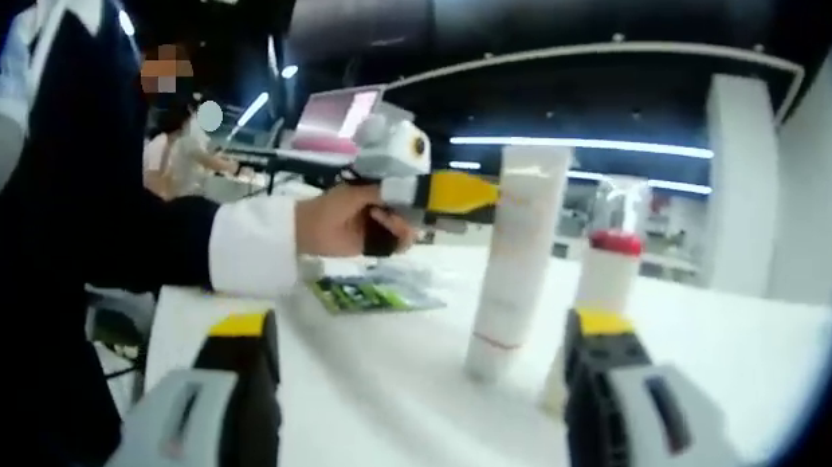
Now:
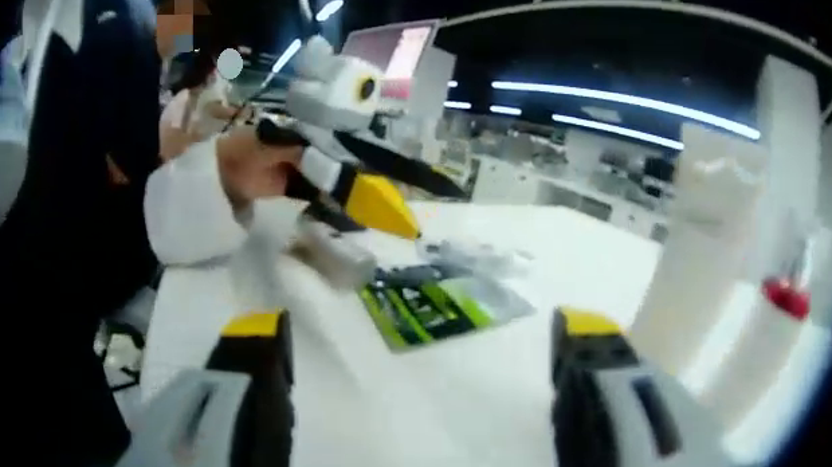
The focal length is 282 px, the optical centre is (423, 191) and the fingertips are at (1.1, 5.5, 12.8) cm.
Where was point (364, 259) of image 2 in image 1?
[314, 261]
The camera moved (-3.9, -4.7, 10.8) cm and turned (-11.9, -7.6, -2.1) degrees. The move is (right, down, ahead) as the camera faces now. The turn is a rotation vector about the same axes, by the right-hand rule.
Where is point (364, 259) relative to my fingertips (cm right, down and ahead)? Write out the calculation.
Same point in image 1: (314, 261)
Lens distortion: too large to triangulate
Depth ≈ 23.8 cm
Right of the camera ≈ -5.2 cm
Down from the camera ≈ 6.0 cm
From the fingertips = (right, down, depth) - fingertips = (-5.2, 6.0, 23.8) - (1.1, 5.5, 12.8) = (-6.3, 0.5, 11.0) cm
Between the fingers? no
